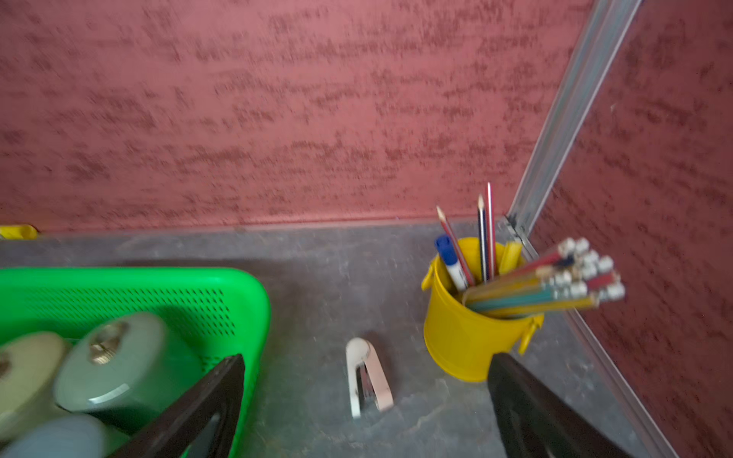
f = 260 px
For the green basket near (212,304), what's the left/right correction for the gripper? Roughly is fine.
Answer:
7 inches to the left, more or less.
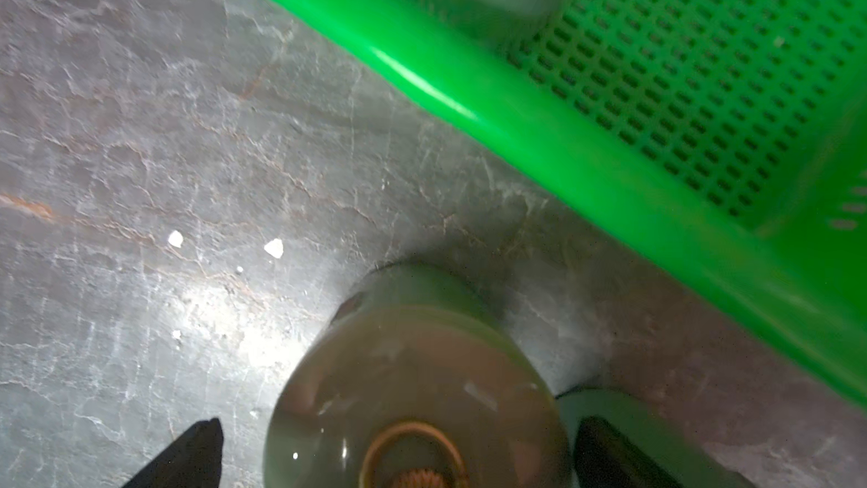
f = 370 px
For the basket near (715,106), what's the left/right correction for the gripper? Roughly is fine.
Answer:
6 inches to the right, more or less.
